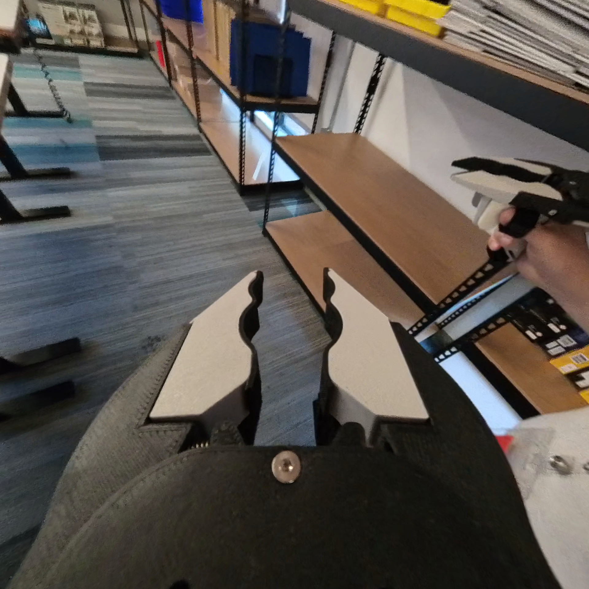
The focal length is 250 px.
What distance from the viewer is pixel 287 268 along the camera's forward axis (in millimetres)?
1679

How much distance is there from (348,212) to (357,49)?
1187 millimetres

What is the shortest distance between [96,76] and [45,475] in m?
4.181

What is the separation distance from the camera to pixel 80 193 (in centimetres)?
174.6

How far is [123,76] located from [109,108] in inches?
41.42

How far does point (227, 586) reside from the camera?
0.037 meters

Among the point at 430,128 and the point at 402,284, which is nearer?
the point at 402,284

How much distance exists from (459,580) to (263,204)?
7.204ft

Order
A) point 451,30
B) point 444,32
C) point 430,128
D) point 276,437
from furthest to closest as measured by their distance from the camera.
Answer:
point 430,128 → point 276,437 → point 444,32 → point 451,30

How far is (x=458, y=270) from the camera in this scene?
0.928 m

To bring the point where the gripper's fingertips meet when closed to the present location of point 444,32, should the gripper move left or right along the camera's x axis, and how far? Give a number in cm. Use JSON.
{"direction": "right", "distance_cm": 38.4}

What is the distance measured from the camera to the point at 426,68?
619mm

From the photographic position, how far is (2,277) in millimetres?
1270

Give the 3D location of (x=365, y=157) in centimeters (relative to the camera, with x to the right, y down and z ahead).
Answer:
(39.8, -76.3, 138.0)

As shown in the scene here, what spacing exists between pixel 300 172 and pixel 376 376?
1.285 meters

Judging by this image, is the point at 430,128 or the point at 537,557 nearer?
the point at 537,557

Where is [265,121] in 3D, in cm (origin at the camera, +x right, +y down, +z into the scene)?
(-31.2, -184.4, 263.6)

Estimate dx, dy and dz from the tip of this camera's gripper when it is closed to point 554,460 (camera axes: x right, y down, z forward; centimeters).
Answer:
(18.5, 13.2, 2.3)

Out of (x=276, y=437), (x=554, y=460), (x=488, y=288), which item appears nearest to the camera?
(x=554, y=460)

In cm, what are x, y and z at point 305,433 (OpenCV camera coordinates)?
(4.9, 61.9, 110.2)

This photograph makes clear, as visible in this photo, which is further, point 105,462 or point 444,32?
point 444,32

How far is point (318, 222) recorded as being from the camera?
1.906m

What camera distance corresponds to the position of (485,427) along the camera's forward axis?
60 mm

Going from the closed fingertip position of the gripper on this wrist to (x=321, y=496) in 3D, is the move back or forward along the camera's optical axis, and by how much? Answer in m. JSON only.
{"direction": "back", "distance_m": 0.107}

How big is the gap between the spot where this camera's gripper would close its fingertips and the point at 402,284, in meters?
0.830

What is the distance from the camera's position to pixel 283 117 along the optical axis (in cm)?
251.5

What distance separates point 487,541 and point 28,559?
78 mm
